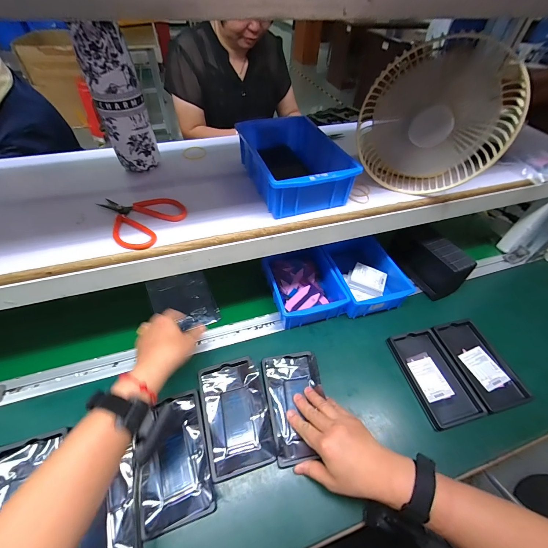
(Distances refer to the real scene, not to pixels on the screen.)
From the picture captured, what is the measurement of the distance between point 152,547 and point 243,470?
0.128m

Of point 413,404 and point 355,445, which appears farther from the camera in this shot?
point 413,404

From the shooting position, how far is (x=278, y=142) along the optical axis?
486mm

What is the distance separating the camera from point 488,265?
73.8 cm

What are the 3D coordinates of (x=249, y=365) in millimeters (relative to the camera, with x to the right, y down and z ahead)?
(-43, 159, 469)

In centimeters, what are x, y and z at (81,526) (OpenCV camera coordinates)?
(-17.6, 23.2, 24.9)

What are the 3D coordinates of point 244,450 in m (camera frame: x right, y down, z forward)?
(-0.043, 0.256, 0.392)

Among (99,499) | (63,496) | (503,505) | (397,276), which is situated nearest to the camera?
(63,496)

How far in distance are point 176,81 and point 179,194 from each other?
572mm

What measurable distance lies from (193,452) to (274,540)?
149mm

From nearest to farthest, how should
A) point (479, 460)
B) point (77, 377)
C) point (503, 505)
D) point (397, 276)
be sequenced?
1. point (503, 505)
2. point (479, 460)
3. point (77, 377)
4. point (397, 276)

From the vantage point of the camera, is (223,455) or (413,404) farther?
(413,404)

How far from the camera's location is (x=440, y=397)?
0.459 meters

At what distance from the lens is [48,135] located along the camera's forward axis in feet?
2.230

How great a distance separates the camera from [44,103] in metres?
0.718

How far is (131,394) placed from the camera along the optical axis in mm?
316

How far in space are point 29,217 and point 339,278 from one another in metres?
0.612

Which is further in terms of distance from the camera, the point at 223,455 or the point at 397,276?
the point at 397,276

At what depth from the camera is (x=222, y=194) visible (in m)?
0.507

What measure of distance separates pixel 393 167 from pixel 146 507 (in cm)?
61.5

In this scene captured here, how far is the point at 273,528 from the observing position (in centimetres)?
35.2

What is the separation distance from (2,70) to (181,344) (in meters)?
0.836

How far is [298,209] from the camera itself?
0.388m
